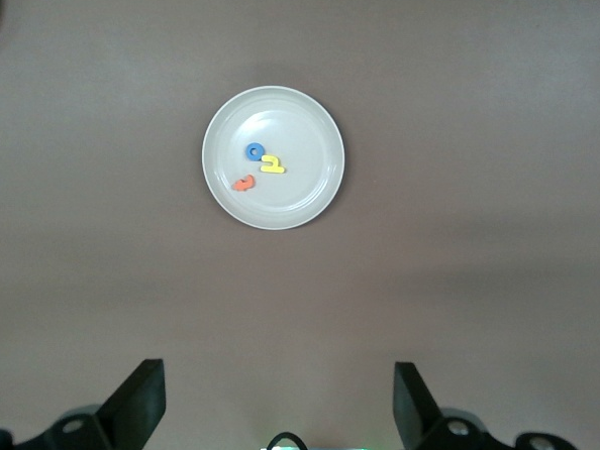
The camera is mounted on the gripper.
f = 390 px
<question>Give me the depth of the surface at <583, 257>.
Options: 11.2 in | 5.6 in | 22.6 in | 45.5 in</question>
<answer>22.6 in</answer>
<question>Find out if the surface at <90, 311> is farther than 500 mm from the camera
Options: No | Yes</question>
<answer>Yes</answer>
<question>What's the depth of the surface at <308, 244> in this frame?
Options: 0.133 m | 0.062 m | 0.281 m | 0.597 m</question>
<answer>0.597 m</answer>
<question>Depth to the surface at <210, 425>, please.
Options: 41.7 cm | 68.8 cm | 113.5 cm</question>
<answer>68.8 cm</answer>
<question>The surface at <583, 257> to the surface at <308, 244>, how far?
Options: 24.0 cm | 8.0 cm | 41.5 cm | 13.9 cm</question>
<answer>41.5 cm</answer>
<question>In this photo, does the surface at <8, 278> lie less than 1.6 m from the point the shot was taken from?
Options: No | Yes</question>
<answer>Yes</answer>
